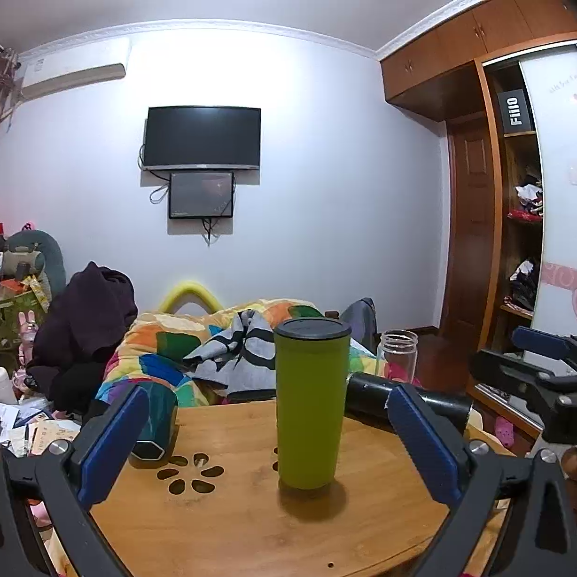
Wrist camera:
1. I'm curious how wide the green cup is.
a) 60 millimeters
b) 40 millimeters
a) 60 millimeters
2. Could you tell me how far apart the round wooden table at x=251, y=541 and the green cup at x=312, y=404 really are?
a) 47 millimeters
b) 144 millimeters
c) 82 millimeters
b) 144 millimeters
